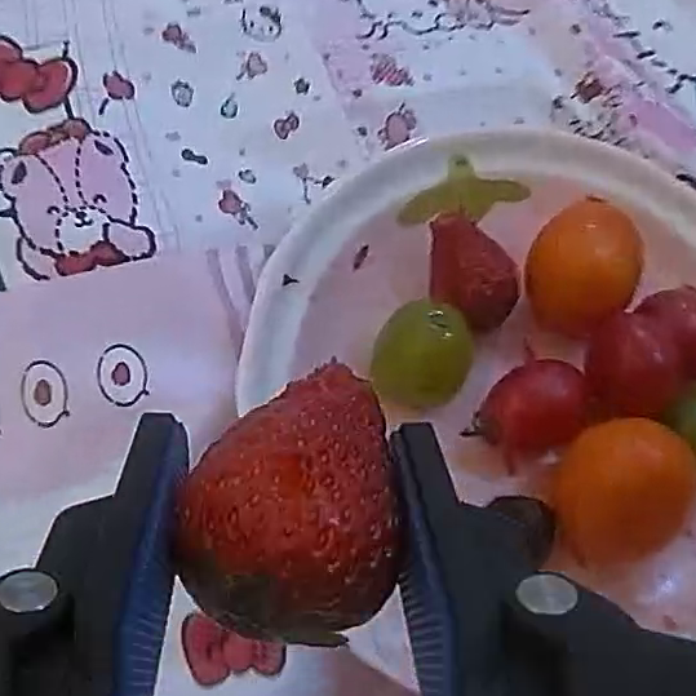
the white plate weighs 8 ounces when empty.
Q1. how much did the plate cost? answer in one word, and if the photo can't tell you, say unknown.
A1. unknown

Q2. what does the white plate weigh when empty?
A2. it weighs 8 ounces when empty.

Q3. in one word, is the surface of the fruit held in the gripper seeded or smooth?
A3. seeded

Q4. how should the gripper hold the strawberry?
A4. hold it gently with light, even pressure so the soft flesh doesn't bruise.

